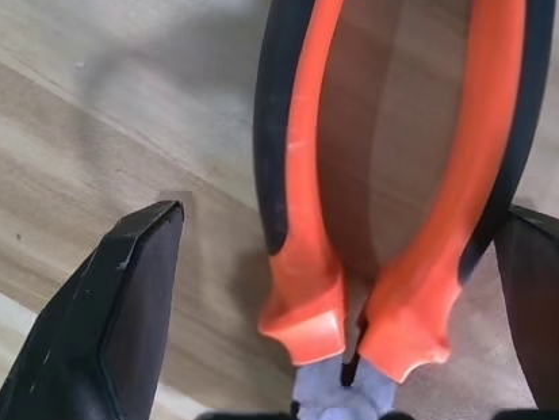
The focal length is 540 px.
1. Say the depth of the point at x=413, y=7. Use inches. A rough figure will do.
about 4 inches
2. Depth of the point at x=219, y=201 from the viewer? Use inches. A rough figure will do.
about 5 inches
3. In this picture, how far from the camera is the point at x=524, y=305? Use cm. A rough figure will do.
about 11 centimeters
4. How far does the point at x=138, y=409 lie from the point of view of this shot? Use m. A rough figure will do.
about 0.09 meters
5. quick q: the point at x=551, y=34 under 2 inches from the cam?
no
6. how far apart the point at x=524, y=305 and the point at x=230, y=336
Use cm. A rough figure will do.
about 7 centimeters
